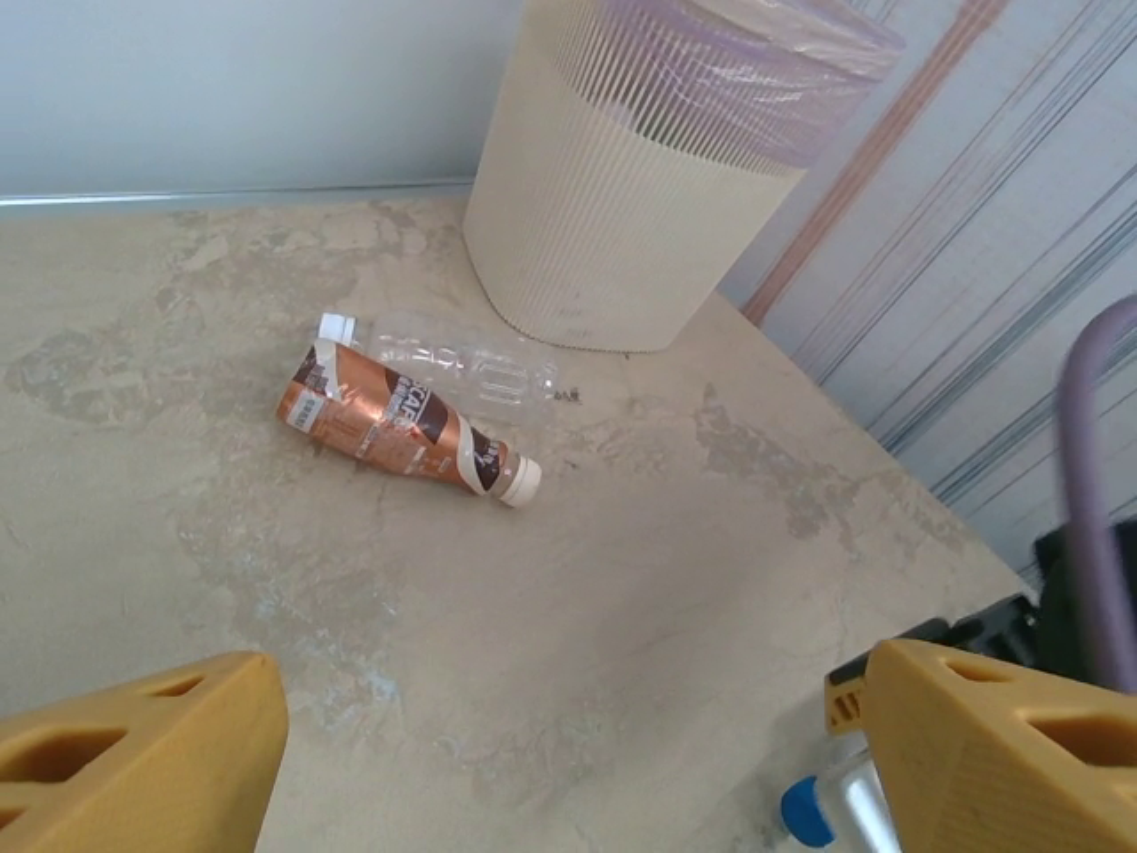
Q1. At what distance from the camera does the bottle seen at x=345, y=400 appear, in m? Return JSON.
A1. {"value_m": 0.396}

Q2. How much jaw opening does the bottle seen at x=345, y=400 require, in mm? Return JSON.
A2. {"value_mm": 54}

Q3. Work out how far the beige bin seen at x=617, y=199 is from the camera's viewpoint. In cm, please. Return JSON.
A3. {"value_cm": 49.9}

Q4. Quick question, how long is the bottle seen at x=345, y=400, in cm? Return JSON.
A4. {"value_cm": 16.2}

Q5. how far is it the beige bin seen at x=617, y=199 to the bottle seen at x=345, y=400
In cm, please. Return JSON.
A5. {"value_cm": 24.4}

